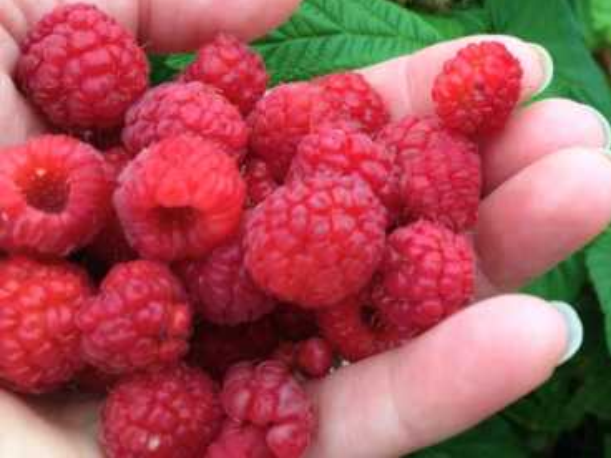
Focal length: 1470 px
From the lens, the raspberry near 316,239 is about 20 centimetres away.
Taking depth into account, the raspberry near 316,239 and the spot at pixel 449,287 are 2 centimetres apart.
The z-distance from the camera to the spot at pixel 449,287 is 20 centimetres.
